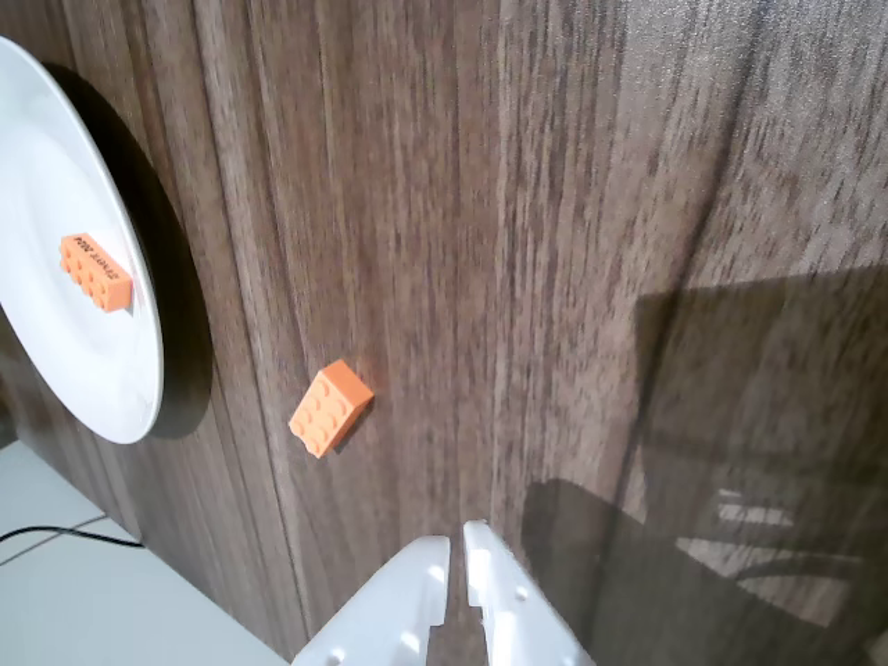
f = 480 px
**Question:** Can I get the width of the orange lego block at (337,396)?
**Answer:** 0.019 m

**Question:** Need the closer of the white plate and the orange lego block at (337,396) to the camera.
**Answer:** The orange lego block

